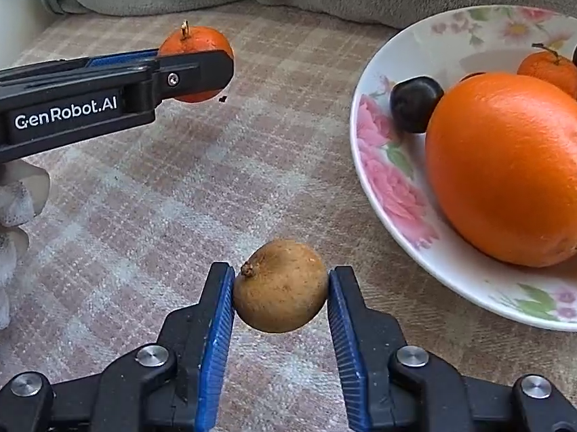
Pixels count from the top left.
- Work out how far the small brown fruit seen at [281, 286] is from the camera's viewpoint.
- It's roughly 0.106 meters from the lens.
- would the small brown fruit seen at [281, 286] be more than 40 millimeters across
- no
